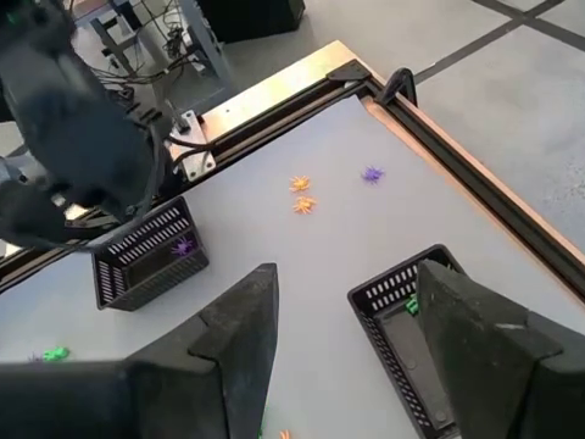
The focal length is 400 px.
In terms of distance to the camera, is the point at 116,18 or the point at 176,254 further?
the point at 116,18

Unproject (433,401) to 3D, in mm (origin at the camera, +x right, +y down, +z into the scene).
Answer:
(134, 173, 371)

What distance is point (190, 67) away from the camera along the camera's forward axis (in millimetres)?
2342

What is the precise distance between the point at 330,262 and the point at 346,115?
267 mm

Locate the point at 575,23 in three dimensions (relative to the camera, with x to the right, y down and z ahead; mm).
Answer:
(1371, -946, 1851)

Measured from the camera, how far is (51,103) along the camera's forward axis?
0.266 m

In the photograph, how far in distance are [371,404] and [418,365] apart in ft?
0.201

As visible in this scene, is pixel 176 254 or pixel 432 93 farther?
pixel 432 93

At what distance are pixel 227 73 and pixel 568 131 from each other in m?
1.585

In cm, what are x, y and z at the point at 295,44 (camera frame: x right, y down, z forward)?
(2.1, -110.3, 249.0)

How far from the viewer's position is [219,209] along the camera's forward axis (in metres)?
0.610

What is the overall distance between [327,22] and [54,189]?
2558 millimetres

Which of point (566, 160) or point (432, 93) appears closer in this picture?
point (566, 160)

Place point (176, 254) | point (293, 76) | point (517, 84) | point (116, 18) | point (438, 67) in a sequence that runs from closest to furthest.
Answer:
point (176, 254) → point (293, 76) → point (517, 84) → point (438, 67) → point (116, 18)

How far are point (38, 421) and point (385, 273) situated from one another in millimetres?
397

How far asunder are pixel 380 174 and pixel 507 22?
201.0cm

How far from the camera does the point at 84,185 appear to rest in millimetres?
326

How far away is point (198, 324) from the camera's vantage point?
0.228 ft

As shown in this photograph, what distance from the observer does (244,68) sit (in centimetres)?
250.7

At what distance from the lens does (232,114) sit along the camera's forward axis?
2.404 ft

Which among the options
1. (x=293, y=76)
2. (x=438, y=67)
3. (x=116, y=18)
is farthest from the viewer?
(x=116, y=18)

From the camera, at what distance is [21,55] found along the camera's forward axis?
26.5 cm

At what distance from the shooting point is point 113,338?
0.537 meters
